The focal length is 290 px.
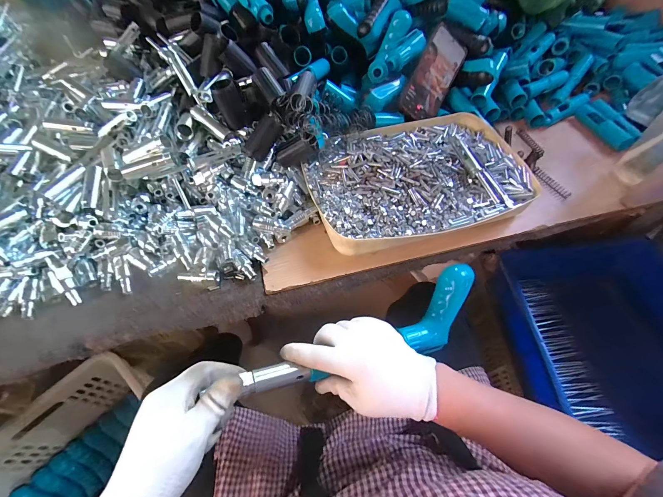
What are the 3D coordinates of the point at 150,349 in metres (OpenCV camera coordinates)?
(-0.524, 0.292, 0.852)

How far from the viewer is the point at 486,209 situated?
430 millimetres

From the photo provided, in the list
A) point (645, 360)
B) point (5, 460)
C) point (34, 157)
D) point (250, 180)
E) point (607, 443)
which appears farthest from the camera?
point (645, 360)

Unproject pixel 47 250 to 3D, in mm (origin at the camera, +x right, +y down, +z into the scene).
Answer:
(-396, 3, 412)

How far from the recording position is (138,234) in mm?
410

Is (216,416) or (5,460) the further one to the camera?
(5,460)

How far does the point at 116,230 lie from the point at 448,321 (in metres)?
0.47

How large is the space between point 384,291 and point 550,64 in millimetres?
710

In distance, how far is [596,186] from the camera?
0.55 metres

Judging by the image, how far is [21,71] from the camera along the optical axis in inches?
25.62

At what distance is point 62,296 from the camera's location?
1.267 feet

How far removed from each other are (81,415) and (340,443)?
66.9cm

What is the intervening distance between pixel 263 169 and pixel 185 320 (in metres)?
0.24

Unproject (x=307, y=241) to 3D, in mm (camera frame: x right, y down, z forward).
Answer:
(-36, -10, 437)

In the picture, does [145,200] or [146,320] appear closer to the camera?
[146,320]

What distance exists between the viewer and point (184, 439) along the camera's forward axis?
23.6 centimetres

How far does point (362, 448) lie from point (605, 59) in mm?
921

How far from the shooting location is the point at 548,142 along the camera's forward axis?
604 mm

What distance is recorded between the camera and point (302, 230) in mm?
450

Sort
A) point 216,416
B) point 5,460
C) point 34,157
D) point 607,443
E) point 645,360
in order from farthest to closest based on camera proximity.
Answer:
1. point 645,360
2. point 5,460
3. point 34,157
4. point 607,443
5. point 216,416

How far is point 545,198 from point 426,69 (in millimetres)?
311

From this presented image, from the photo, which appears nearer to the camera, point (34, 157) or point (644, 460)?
point (644, 460)

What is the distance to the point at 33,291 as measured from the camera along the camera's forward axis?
0.38 meters
